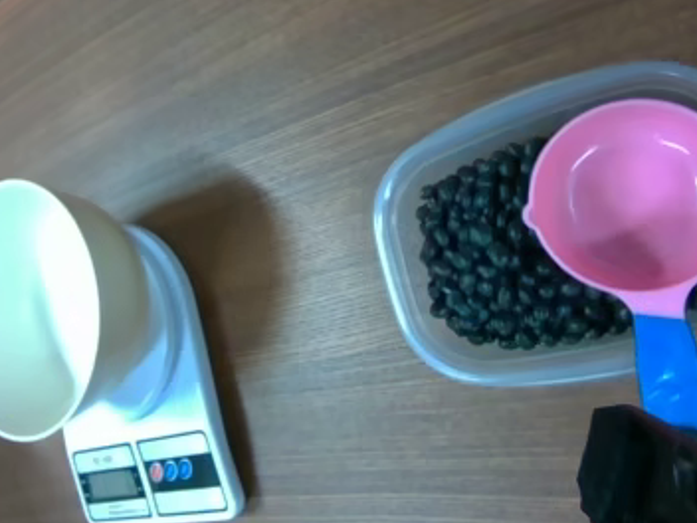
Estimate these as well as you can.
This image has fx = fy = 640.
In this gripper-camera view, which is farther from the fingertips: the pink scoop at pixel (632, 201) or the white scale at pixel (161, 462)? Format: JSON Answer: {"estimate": "white scale"}
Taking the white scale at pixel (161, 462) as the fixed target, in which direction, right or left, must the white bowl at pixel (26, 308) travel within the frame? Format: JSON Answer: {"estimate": "right"}
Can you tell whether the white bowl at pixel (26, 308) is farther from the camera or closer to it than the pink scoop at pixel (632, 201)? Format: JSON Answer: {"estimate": "farther"}
